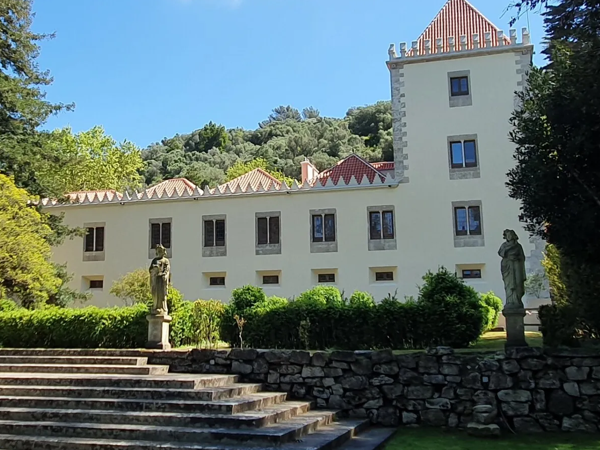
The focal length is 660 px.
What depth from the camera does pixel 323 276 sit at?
26.9m

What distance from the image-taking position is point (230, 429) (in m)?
8.45

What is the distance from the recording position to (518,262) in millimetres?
10998

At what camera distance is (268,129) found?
243ft

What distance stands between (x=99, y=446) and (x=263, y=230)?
64.7 ft

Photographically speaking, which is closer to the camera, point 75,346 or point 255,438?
point 255,438

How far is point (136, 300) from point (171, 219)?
4.59 meters

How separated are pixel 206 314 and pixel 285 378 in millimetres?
3295

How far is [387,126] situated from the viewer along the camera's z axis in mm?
68487

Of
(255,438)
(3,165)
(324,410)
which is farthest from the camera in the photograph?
(3,165)

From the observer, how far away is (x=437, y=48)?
2753cm

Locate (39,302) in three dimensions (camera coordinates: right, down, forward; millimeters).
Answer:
(-9220, 2761, 22547)

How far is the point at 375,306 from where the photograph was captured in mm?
13068

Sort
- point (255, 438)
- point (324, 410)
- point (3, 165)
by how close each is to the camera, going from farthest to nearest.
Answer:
point (3, 165) → point (324, 410) → point (255, 438)

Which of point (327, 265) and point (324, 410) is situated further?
point (327, 265)

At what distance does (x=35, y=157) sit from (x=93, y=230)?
5.09 meters

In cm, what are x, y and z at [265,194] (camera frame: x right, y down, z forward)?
(-146, -128, 2722)

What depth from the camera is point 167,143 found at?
75787mm

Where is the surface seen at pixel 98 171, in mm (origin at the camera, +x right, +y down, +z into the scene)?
(-13152, -3465, 41577)

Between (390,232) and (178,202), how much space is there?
29.5 ft

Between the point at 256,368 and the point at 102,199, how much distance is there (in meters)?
19.7

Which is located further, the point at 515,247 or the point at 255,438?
the point at 515,247

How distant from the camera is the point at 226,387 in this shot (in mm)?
9771
